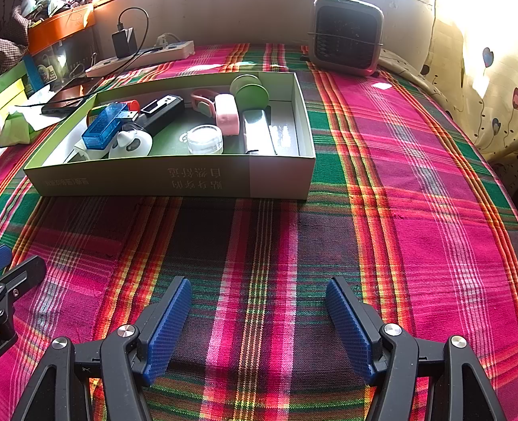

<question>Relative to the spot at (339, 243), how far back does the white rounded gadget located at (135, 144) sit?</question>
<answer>3.0 cm, approximately.</answer>
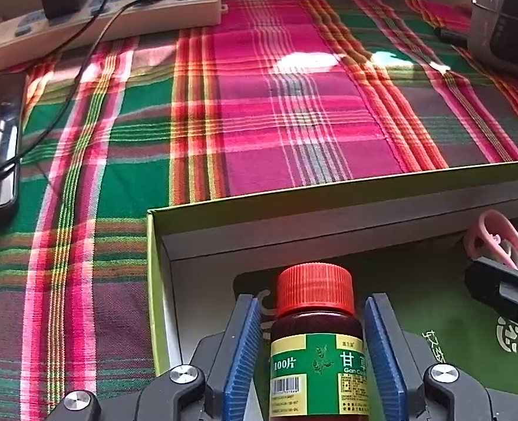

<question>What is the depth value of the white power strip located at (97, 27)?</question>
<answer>Looks like 26.8 cm.</answer>
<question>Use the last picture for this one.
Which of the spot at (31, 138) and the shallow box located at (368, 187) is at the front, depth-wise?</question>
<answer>The shallow box located at (368, 187) is nearer the lens.</answer>
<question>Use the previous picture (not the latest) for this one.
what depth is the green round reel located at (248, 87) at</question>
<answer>That's 20.3 cm.</answer>
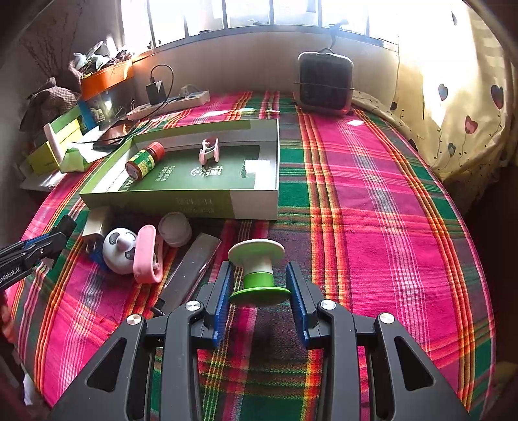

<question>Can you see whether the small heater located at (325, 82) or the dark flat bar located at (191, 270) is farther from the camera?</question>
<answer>The small heater is deeper.</answer>
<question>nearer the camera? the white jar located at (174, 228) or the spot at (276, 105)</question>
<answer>The closer one is the white jar located at (174, 228).</answer>
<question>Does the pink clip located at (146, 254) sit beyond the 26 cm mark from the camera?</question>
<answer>nope</answer>
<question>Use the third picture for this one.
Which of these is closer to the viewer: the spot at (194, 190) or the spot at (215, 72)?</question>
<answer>That would be the spot at (194, 190).</answer>
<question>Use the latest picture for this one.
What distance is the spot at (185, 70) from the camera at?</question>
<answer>49.5 cm.</answer>
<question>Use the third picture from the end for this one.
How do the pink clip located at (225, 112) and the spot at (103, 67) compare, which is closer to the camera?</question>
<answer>The pink clip located at (225, 112), it seems.</answer>
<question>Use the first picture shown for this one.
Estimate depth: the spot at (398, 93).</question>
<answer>Around 31.2 cm.</answer>
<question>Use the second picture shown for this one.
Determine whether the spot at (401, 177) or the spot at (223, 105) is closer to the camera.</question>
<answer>Pretty sure it's the spot at (401, 177).</answer>
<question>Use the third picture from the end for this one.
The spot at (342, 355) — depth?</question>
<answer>Around 9.8 cm.</answer>
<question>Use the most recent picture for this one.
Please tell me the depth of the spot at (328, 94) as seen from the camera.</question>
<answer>About 31.5 cm from the camera.</answer>
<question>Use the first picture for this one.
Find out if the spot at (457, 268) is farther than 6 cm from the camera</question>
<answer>yep</answer>
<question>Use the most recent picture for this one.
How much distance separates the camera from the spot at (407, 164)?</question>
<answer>Approximately 23.0 cm.</answer>
